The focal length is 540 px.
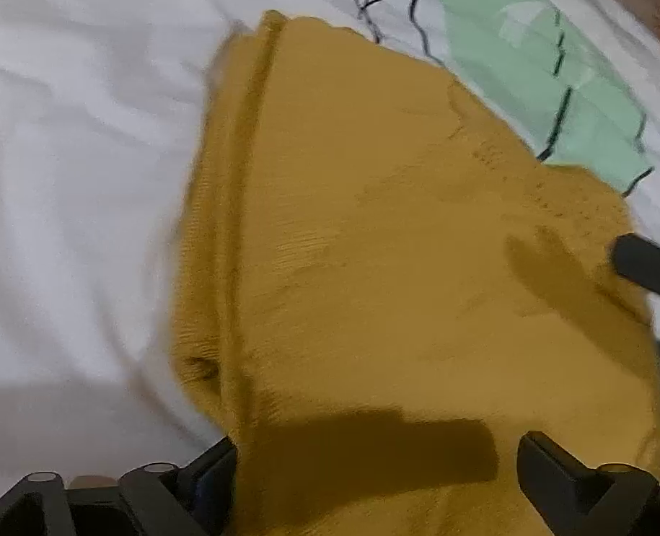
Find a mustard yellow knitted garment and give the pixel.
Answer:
(398, 270)

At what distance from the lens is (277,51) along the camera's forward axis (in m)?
0.195

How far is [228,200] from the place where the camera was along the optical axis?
156 millimetres

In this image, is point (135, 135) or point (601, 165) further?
point (601, 165)

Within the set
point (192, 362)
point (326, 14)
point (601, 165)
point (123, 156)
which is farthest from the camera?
point (601, 165)

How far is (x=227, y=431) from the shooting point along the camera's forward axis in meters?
0.126

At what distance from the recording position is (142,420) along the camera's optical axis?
122 mm

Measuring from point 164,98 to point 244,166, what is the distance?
0.138ft

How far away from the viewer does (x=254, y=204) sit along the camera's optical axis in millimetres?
160

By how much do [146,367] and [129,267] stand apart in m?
0.028

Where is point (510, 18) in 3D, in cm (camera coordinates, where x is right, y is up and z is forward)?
(13.3, 19.7, 36.9)

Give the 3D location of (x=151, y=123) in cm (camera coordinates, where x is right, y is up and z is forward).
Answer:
(-5.9, 4.8, 16.5)

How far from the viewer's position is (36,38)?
15.2 cm

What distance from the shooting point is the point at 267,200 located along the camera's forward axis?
0.163 metres

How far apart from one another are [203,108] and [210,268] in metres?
0.069

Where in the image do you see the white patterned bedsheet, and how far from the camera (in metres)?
(1, 125), 0.133 metres

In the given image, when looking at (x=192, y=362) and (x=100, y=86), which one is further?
(x=100, y=86)

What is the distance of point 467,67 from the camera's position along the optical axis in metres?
0.315

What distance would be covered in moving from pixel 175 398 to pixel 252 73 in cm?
11.6
